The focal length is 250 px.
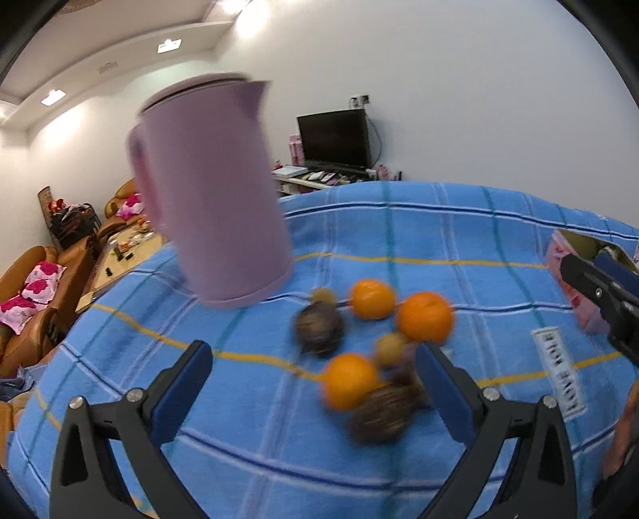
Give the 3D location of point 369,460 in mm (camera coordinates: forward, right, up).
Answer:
(112, 34, -112)

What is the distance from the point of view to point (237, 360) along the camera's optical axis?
188 millimetres

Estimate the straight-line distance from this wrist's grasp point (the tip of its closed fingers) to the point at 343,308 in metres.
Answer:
0.10

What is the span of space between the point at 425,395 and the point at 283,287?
0.18m

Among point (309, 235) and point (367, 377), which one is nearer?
point (367, 377)

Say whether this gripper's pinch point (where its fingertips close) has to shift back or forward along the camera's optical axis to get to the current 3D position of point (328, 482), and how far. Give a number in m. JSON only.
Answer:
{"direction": "back", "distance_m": 0.028}

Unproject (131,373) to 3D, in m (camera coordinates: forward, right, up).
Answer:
(0.175, -0.176, -0.097)

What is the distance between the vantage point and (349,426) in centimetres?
11.9

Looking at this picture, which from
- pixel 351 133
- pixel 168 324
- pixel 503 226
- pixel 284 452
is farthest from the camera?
pixel 351 133

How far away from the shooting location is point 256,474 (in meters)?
0.11

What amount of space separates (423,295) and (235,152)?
0.639ft

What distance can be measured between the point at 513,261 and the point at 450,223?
0.339 feet

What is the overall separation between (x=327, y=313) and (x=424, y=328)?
0.251ft

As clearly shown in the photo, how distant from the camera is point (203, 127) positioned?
15.9cm

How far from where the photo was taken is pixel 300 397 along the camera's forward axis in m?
0.15

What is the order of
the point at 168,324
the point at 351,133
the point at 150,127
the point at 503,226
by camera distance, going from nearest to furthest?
the point at 150,127 < the point at 168,324 < the point at 503,226 < the point at 351,133

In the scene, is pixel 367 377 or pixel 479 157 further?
pixel 479 157

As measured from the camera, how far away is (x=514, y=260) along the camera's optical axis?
238mm

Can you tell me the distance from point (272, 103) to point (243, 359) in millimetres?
2918

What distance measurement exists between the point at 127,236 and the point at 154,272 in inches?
70.14

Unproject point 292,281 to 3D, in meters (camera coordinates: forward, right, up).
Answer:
(0.276, -0.024, -0.009)

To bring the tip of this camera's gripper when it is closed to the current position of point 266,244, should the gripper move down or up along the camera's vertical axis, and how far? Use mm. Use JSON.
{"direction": "up", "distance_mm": 63}

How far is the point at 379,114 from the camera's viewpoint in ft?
4.59

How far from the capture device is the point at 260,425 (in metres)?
0.14

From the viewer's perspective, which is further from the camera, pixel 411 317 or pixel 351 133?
pixel 351 133

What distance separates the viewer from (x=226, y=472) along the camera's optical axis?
111 millimetres

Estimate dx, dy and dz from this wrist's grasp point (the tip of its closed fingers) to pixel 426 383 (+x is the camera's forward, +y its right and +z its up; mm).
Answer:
(-40, 50, -13)
